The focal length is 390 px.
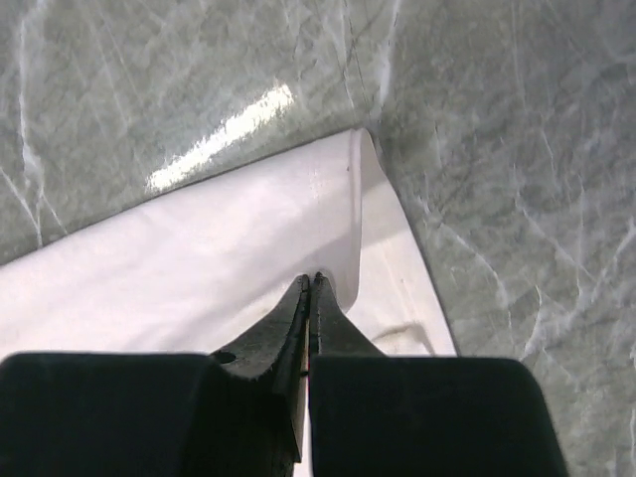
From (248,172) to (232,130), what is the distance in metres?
0.024

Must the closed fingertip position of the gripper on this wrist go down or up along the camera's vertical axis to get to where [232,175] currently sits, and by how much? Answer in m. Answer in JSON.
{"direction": "up", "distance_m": 0.052}

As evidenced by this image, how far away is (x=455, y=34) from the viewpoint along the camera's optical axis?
170mm

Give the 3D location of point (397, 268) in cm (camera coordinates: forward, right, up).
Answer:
(22.6, 4.2, -1.9)

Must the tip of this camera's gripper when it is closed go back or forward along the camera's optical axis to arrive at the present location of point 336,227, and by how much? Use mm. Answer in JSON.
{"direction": "forward", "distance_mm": 65}

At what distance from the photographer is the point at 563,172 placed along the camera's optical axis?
18.7cm

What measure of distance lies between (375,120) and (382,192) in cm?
3.7

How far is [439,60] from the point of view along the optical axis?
0.176 m

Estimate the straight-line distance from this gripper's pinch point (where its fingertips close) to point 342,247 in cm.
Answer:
7.3

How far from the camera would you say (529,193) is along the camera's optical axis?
0.637ft

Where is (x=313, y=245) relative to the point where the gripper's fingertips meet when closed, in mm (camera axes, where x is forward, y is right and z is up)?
(72, -2, 13)

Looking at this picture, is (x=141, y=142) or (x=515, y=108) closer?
(x=515, y=108)

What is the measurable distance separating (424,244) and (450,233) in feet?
0.050

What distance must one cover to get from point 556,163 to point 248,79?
0.156m

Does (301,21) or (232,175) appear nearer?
(301,21)

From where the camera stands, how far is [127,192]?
23.9 centimetres

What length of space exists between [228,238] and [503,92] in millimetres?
163

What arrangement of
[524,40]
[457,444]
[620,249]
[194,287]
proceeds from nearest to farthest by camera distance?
[457,444] → [524,40] → [620,249] → [194,287]

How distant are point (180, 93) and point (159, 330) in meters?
0.158

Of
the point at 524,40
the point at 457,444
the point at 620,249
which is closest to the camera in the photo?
the point at 457,444

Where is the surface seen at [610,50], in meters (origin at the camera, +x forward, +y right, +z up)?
(0.162, 0.120, 0.078)

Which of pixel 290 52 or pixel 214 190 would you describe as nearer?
pixel 290 52

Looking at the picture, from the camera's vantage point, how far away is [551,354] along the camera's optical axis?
9.16 inches

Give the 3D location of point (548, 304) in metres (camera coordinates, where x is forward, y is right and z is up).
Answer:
(0.219, 0.125, -0.038)

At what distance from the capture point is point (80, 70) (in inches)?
8.27

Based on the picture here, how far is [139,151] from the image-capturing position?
225 millimetres

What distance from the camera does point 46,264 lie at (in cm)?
26.5
